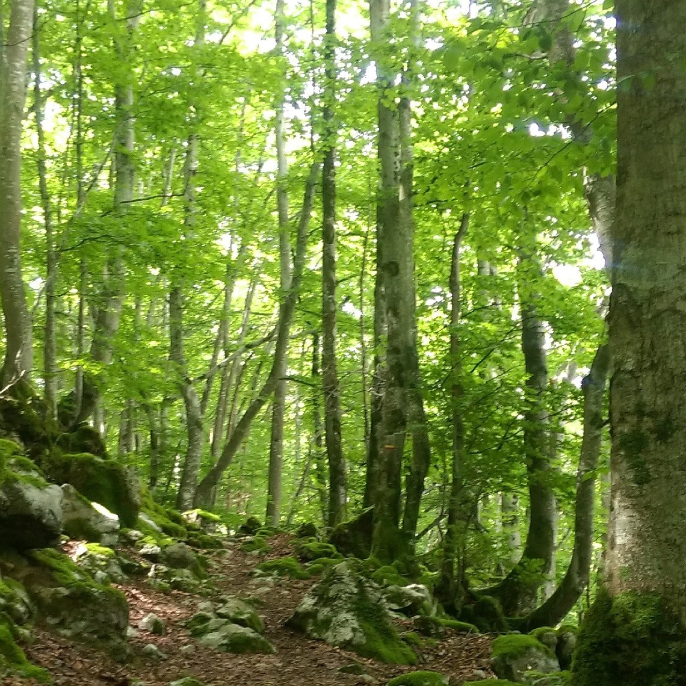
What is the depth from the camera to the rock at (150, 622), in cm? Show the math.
Edges: (137, 625), (165, 625)
True size across the line of sight ≈ 25.4 cm
Apparent size = 165 − 137 = 28 px
Focal length ≈ 710 px
Distance from the camera = focal length × true size ÷ apparent size = 710 × 25.4 ÷ 28 = 644.1 cm
